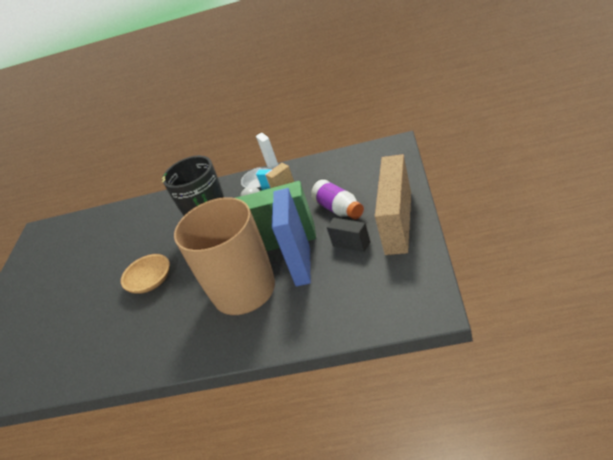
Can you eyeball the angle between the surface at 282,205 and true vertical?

90 degrees

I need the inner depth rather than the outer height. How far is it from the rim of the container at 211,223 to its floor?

15.1 cm

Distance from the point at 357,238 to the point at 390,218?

7.9 cm

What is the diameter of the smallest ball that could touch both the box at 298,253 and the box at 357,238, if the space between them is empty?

4.1 cm

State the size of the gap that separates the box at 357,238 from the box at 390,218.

2.7 cm

